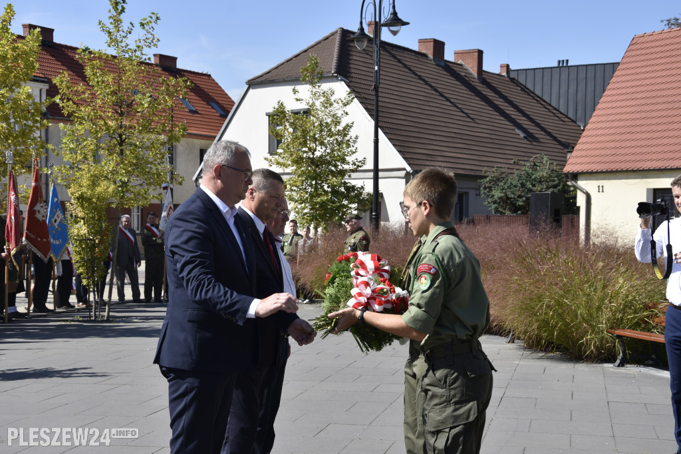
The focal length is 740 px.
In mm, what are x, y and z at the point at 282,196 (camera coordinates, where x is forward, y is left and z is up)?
(5020, 395, 210)

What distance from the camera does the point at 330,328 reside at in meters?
3.86

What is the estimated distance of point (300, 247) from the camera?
17094mm

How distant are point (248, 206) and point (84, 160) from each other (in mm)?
12084

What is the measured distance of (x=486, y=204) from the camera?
30062 millimetres

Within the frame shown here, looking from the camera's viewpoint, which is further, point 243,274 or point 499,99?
point 499,99

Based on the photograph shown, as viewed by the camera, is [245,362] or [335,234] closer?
[245,362]

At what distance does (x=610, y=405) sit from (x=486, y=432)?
1707 millimetres

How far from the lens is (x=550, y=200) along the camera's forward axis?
14820 millimetres

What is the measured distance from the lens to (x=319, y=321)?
3.90 meters

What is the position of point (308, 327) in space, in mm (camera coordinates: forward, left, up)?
(3967, 170, -537)

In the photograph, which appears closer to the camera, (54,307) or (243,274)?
(243,274)

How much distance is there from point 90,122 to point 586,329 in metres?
10.4

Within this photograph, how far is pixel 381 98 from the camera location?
99.9 ft

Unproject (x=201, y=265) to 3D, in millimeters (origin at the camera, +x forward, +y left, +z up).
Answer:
(3492, 655, -184)

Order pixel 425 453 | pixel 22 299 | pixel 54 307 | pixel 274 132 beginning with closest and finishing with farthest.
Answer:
pixel 425 453 < pixel 54 307 < pixel 22 299 < pixel 274 132

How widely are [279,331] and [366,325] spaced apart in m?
0.61

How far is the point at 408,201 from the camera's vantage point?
11.8 ft

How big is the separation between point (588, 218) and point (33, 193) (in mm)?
15385

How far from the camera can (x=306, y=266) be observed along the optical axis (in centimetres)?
1623

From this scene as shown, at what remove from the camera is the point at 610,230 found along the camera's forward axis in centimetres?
1391

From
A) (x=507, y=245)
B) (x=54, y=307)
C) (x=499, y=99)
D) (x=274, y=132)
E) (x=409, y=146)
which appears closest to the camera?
(x=507, y=245)

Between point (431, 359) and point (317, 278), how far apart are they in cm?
1206
